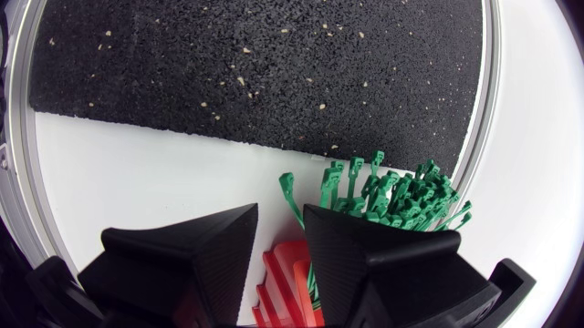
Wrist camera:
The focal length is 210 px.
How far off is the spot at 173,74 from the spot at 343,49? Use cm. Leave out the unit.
12
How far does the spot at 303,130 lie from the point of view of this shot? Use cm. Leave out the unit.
16
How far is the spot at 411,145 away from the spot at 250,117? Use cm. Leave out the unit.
19
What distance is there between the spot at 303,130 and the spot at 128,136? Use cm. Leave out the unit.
13
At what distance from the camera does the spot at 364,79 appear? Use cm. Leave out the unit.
16
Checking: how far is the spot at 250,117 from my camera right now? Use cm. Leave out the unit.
14
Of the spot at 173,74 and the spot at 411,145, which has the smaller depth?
spot at 173,74
